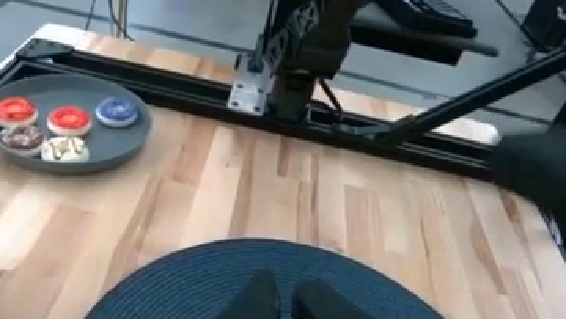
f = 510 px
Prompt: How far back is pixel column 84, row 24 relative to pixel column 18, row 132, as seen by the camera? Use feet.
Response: 7.5 ft

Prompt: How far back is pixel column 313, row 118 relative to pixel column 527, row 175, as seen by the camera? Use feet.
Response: 1.6 ft

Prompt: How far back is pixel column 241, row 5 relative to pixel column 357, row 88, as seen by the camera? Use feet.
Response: 2.3 ft

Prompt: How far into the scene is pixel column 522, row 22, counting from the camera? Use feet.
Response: 13.2 ft

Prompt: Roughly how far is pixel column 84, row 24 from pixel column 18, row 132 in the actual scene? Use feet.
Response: 8.3 ft

